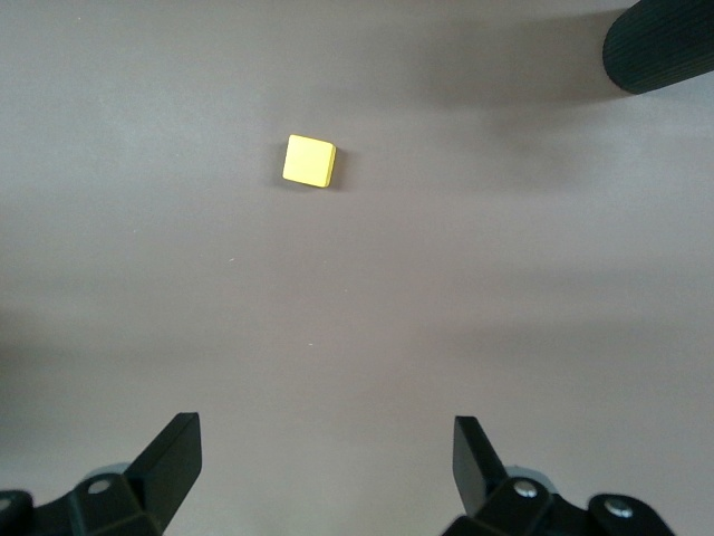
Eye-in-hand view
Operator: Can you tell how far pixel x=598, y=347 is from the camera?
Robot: 22.6 inches
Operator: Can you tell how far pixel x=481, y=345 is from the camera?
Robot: 22.8 inches
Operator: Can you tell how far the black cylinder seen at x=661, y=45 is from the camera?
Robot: 15.8 inches
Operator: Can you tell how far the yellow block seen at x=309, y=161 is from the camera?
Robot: 19.2 inches
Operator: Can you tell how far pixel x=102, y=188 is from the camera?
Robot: 21.5 inches
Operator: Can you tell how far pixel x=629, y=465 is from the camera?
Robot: 24.0 inches
